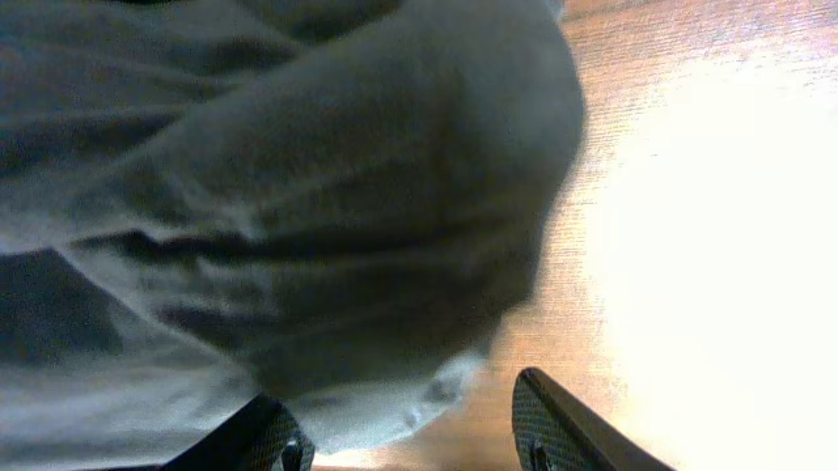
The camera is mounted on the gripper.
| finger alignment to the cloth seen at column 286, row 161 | Left by 48 millimetres; up by 31 millimetres. |
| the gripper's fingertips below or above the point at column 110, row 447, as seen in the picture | Above. |
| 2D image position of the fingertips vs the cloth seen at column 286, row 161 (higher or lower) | Lower. |
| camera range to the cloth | 156 millimetres. |
